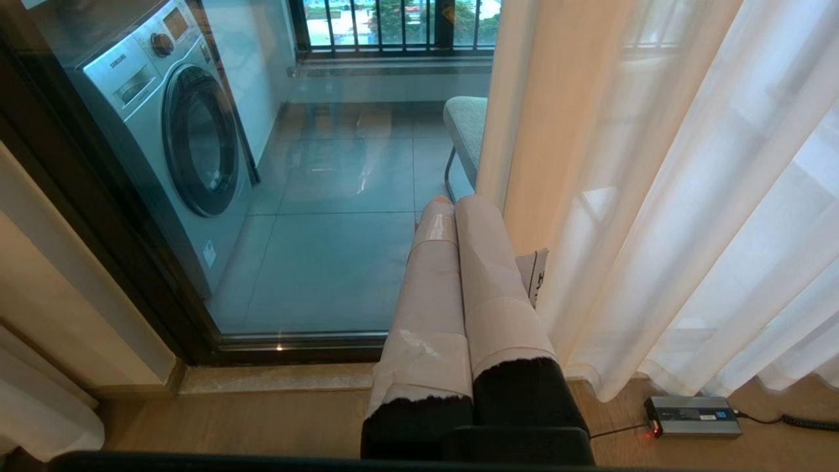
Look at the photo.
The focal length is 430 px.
Query: I'm about to grab the small power box at column 685, row 417. How wide is it?
Result: About 107 millimeters.
